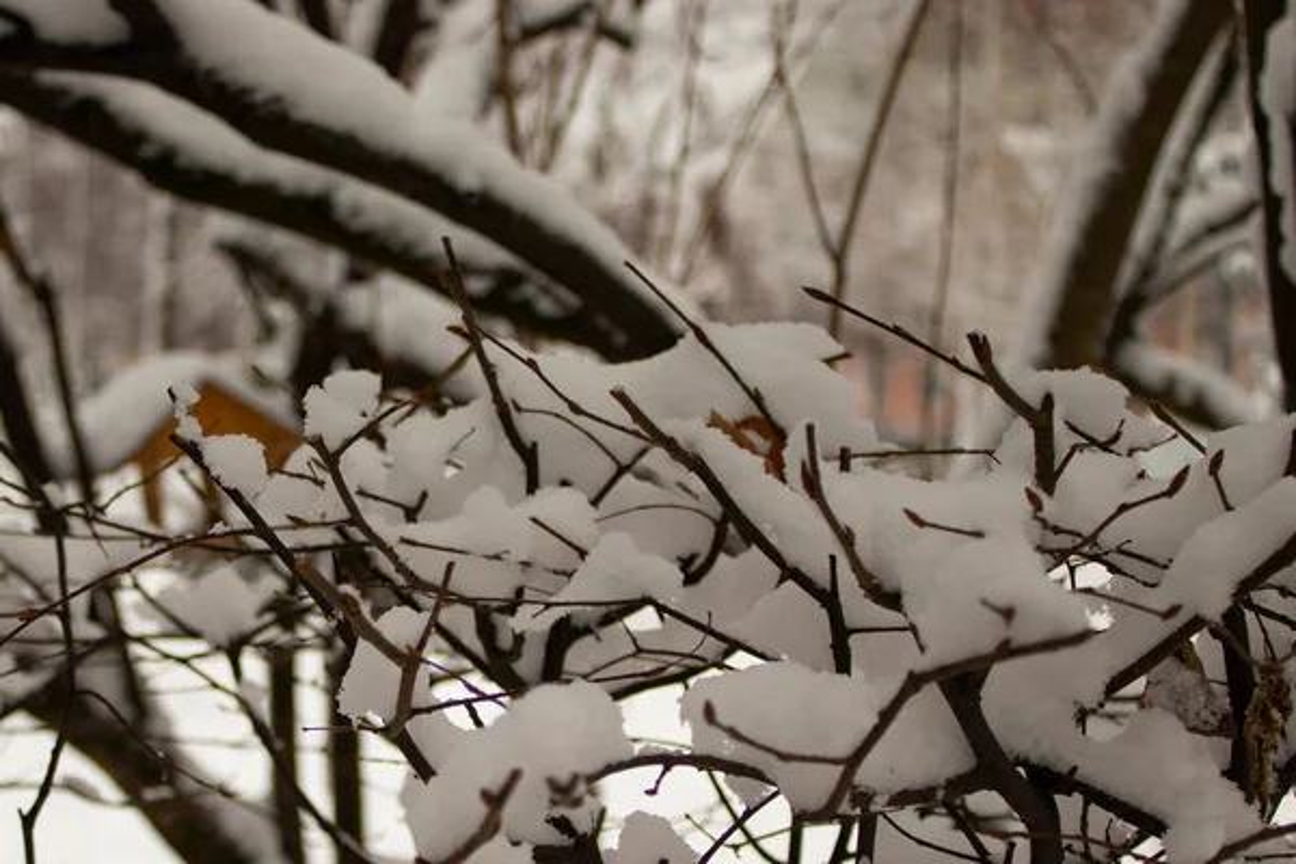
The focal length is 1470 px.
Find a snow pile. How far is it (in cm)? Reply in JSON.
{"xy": [521, 772], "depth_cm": 54.6}
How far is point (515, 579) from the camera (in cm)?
79.2
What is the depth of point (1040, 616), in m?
0.562
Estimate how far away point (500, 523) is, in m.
0.782
